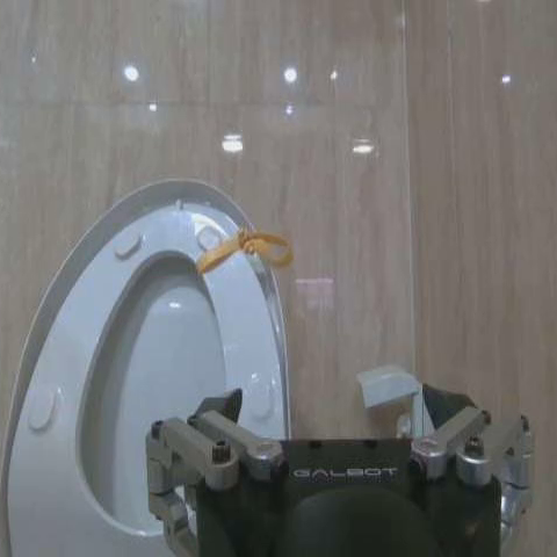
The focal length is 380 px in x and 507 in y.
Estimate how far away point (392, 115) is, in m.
0.97
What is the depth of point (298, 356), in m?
0.91
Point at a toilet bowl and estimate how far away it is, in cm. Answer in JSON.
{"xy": [137, 335], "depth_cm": 60.5}
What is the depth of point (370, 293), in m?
0.93
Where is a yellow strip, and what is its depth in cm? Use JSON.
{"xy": [253, 243], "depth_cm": 60.0}
